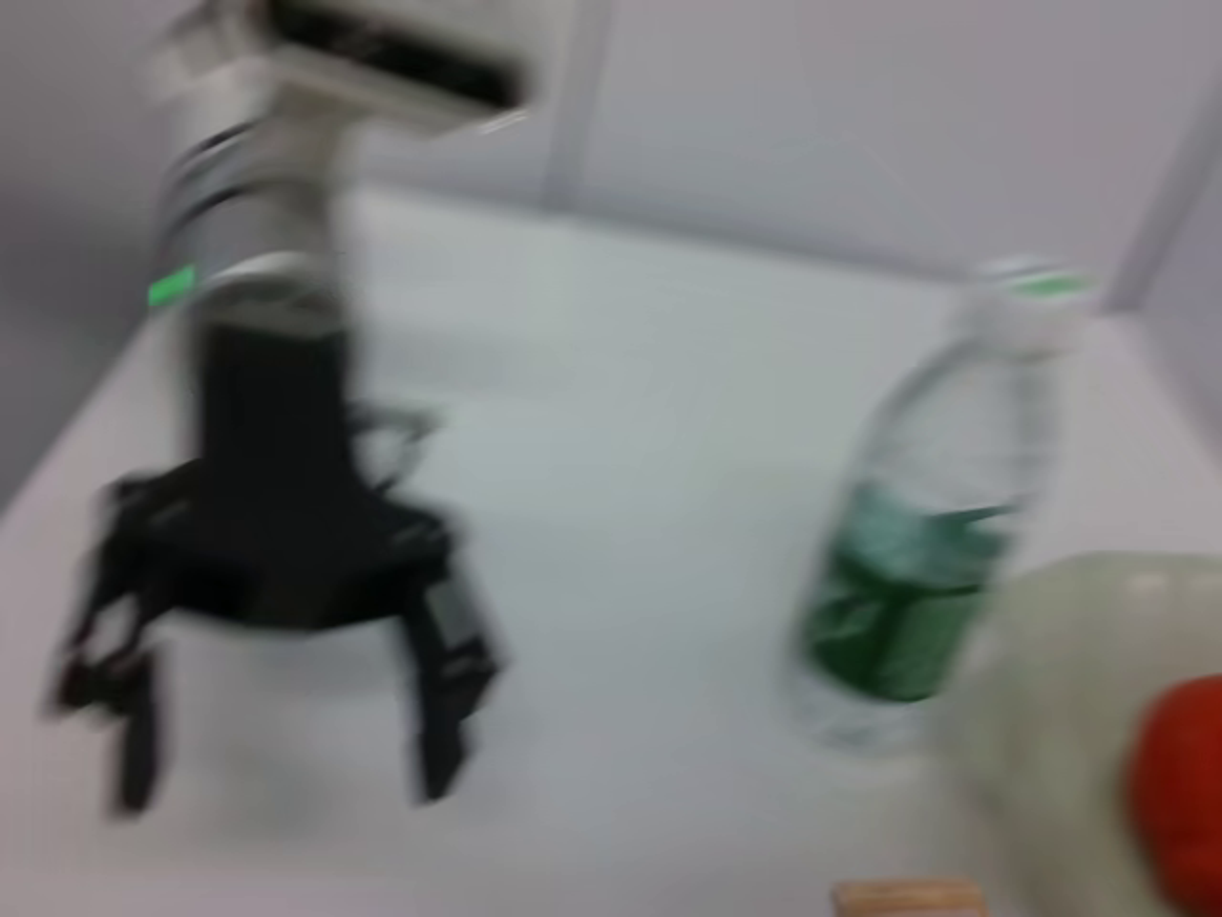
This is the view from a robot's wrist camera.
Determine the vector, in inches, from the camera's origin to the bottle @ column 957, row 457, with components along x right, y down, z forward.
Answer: (4.1, -0.1, 14.2)
